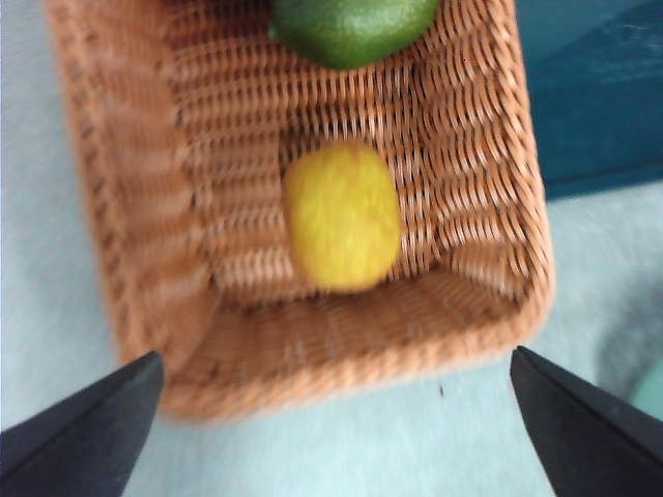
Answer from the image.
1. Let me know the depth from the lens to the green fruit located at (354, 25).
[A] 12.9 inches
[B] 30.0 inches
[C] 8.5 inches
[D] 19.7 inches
C
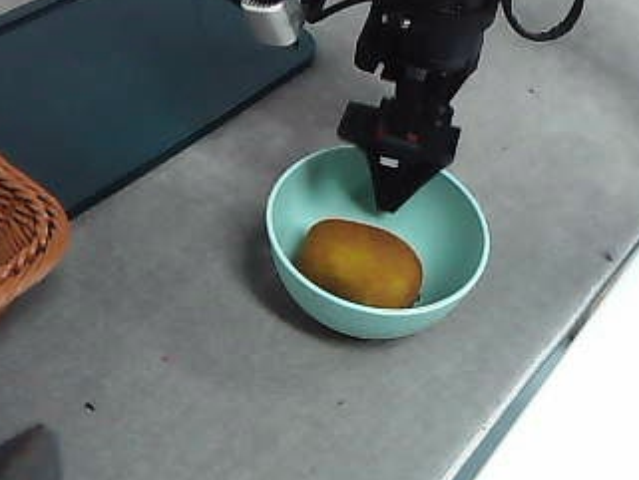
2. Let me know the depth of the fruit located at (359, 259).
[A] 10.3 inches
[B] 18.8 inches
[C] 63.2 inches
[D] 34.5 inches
B
